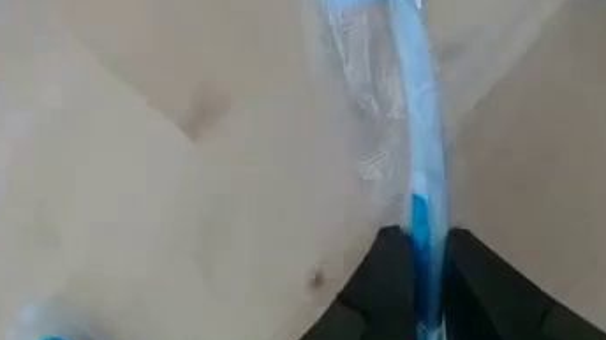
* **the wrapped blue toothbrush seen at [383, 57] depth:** 13.2 cm
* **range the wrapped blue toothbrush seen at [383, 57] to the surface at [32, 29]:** 8.9 cm
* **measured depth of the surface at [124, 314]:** 15.0 cm
